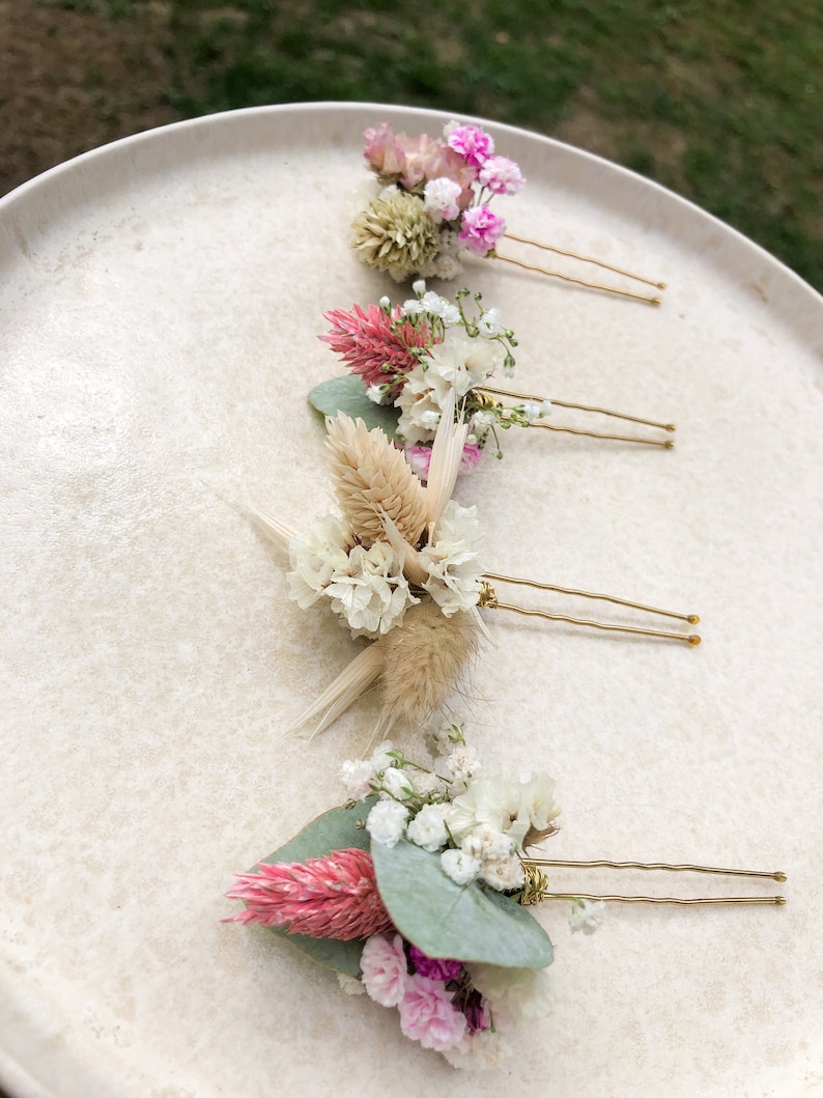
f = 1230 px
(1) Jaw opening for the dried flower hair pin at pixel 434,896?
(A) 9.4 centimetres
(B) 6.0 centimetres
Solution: B
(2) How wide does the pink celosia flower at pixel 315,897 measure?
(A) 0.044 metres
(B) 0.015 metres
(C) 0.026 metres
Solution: B
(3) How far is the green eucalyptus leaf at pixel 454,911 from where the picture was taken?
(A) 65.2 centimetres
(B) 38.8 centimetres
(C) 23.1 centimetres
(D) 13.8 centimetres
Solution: C
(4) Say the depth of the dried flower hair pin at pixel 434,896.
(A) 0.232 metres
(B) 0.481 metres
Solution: A
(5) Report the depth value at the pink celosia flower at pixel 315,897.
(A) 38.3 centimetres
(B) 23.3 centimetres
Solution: B
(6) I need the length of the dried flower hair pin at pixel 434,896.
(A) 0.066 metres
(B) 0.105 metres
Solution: B
